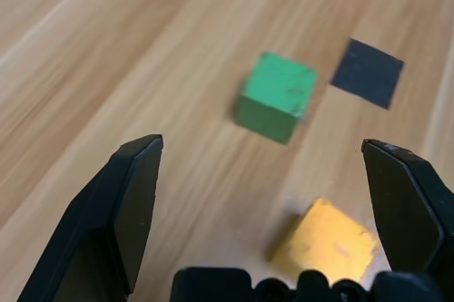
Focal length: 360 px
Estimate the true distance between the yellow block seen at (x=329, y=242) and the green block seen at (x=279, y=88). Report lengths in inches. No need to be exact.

4

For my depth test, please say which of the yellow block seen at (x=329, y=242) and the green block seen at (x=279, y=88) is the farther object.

green block

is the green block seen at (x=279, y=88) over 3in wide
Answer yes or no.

no

